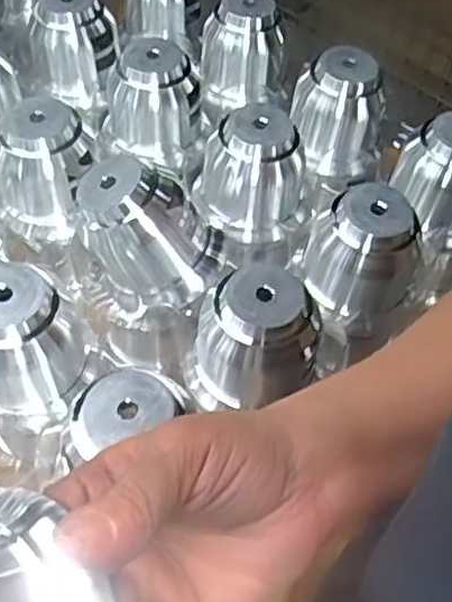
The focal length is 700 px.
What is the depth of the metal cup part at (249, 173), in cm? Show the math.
Edges: (251, 103), (251, 245)
Physical span ≈ 10.6 cm
Span in pixels = 245 - 103 = 142 px
Distance from the camera = focal length × physical span / span in pixels = 700 × 10.6 / 142 = 52.3 cm
